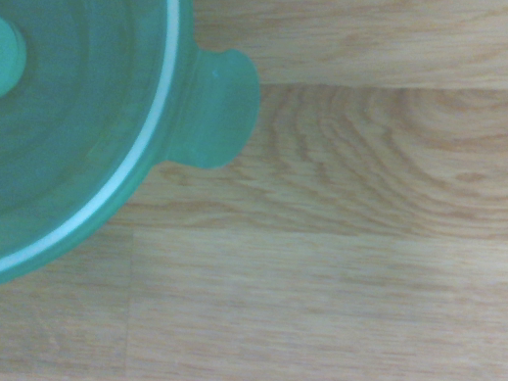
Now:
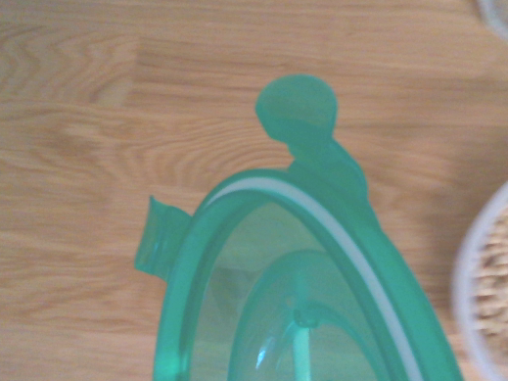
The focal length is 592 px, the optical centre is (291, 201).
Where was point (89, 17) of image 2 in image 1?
out of view
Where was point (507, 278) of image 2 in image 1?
out of view
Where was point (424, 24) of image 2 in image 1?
out of view
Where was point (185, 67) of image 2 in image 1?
out of view
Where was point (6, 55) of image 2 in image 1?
out of view
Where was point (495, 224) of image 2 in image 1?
out of view
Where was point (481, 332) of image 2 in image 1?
out of view
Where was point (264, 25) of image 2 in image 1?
out of view
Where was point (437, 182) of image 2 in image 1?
out of view
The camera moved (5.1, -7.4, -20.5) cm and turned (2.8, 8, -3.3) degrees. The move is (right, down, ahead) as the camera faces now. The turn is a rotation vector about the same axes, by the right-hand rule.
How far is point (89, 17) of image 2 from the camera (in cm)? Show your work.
Match in image 1: out of view, so can't triangulate
Depth by eye ≈ 40.7 cm
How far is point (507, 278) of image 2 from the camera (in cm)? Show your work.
Match in image 1: out of view, so can't triangulate
Depth by eye ≈ 39.8 cm
